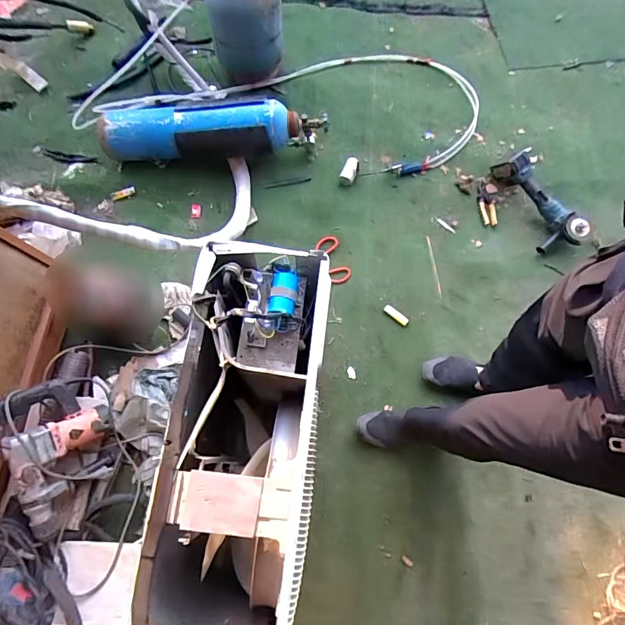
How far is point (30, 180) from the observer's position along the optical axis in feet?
5.068

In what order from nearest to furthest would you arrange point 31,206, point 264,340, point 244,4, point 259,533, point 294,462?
1. point 259,533
2. point 294,462
3. point 264,340
4. point 31,206
5. point 244,4

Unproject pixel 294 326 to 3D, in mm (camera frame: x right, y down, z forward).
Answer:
(-38, 29, 888)

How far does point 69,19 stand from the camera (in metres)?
1.728

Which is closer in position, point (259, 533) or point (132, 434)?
point (259, 533)

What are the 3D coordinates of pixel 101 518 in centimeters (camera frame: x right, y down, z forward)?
(-56.4, 55.2, 114.1)

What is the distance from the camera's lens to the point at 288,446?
82.3 cm

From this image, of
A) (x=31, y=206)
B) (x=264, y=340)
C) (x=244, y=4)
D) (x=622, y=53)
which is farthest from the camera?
(x=622, y=53)

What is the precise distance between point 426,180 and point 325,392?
0.841 metres

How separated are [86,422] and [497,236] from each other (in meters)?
1.392

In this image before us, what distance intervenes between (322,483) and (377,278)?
64.9 centimetres

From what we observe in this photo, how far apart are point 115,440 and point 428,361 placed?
0.958 m

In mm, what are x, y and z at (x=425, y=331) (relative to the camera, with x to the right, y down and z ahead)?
(364, 60, 1371)

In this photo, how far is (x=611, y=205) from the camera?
1446 mm

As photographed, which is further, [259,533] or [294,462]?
[294,462]

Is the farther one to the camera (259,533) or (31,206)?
(31,206)

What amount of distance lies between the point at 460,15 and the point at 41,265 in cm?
189.6

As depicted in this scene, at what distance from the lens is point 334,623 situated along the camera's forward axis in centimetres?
114.3

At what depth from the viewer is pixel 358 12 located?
1808 millimetres

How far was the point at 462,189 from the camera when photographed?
1.522 meters

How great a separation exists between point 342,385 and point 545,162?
3.556 ft

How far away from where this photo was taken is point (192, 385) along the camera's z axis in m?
0.785

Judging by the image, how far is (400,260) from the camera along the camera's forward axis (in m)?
1.434
